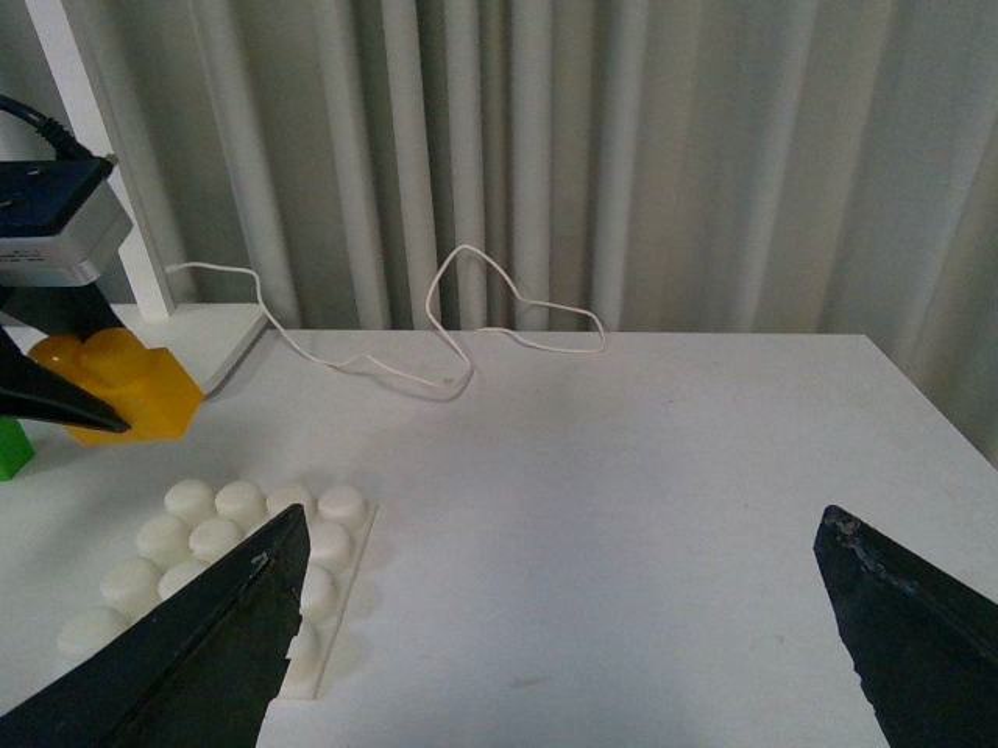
1. how far to the yellow block from the fingertips
Reply in plain English.
Estimated at 9.3 in.
